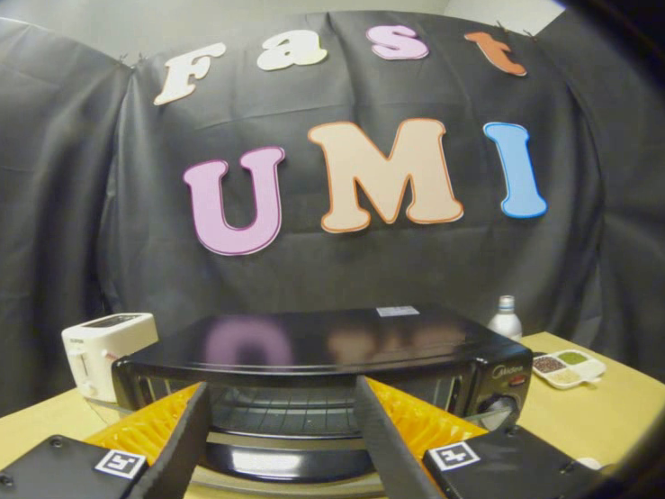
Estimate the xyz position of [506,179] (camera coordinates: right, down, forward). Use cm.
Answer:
(47.7, -22.1, 67.9)

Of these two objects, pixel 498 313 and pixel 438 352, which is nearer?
pixel 438 352

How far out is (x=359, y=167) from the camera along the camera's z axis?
0.708m

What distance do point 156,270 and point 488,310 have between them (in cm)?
91.5

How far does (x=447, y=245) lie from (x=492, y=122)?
45.7 cm

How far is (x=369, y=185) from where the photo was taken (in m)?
0.703

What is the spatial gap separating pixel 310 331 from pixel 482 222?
0.599 m

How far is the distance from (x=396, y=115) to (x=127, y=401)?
859 millimetres

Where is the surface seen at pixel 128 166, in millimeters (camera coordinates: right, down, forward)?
(-648, -333, 761)

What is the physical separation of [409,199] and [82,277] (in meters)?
0.952

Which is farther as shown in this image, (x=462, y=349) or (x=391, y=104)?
(x=391, y=104)

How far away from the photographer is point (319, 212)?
0.710 meters

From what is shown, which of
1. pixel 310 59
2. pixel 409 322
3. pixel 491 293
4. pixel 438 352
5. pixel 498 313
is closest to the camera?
pixel 438 352

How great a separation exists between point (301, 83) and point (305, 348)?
853 mm

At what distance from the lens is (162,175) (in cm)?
76.3

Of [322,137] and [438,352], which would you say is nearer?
[438,352]

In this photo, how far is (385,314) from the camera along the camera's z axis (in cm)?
32.6

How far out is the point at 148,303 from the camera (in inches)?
28.59

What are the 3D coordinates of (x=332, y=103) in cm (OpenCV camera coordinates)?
(1.7, -47.1, 73.6)

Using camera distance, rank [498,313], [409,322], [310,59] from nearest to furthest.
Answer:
[409,322]
[498,313]
[310,59]

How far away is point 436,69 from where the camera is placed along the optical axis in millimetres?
723

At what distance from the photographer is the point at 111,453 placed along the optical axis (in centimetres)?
4.7

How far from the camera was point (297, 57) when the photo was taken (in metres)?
0.776
